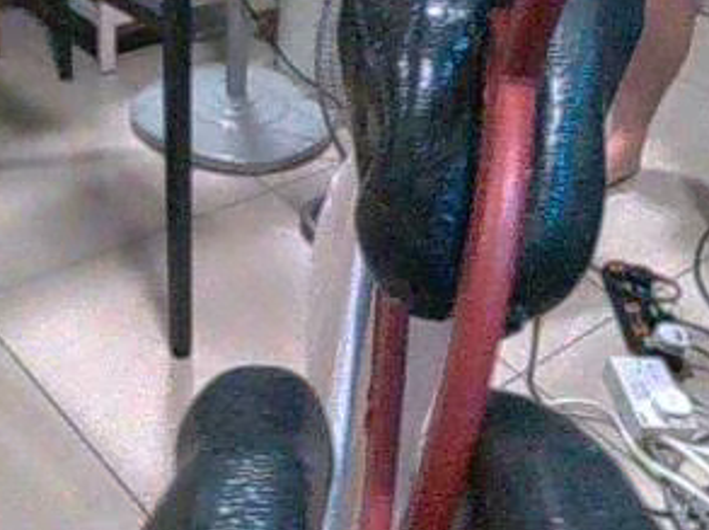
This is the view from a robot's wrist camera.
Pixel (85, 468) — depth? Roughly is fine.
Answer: 109 centimeters.
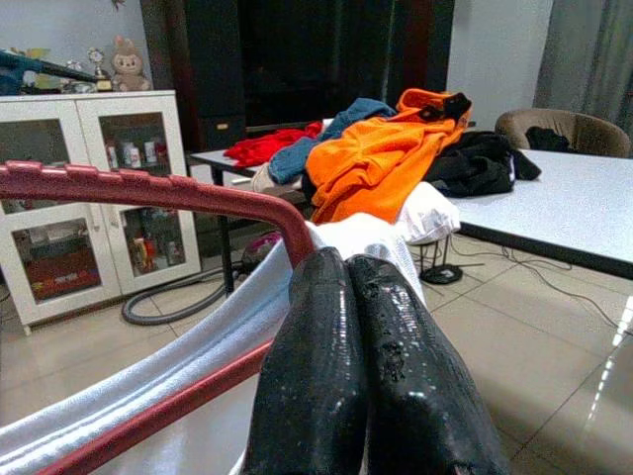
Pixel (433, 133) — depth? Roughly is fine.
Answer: 70 centimeters.
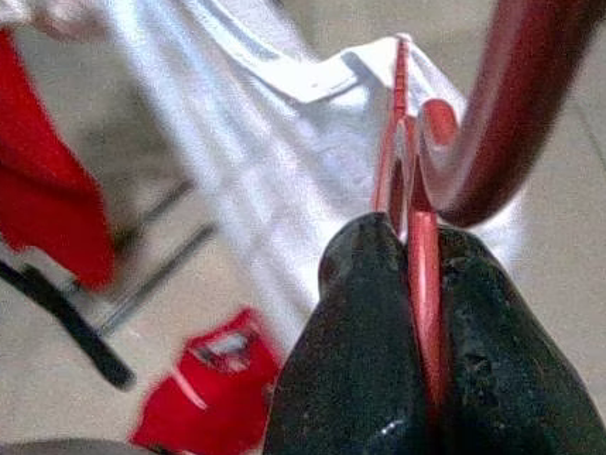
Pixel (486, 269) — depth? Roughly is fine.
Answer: 7 centimeters.
